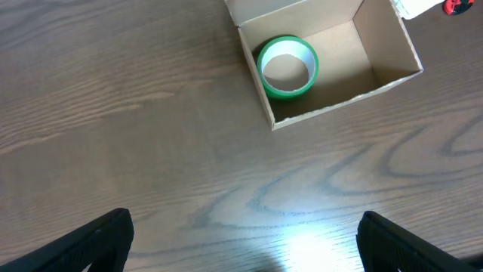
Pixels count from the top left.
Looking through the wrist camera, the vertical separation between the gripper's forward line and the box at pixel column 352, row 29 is 53 mm up.
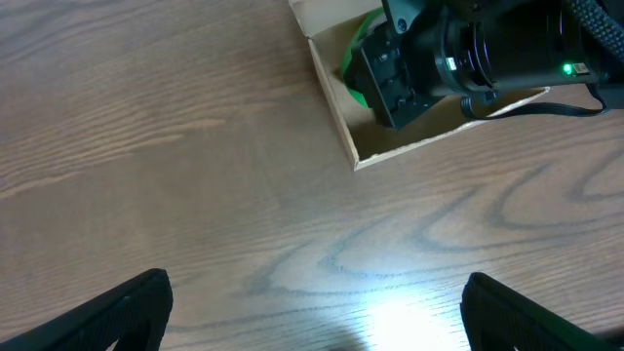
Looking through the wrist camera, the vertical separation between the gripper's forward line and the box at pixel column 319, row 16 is 77 mm up.
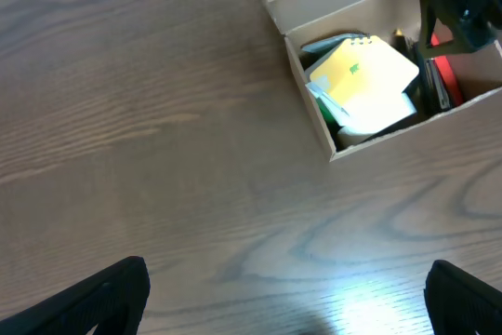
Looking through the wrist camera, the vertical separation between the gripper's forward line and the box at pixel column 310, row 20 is 73 mm up.
